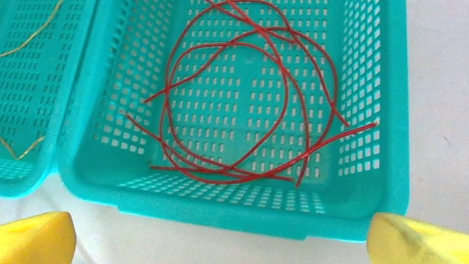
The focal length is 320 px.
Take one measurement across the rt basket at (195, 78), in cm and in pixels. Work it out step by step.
True size ≈ 26.3 cm
Edges: (78, 78), (406, 78)
Size in pixels = 406 - 78 = 328 px
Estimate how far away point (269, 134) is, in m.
0.313
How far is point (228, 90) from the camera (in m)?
0.362
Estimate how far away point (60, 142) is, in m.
0.274
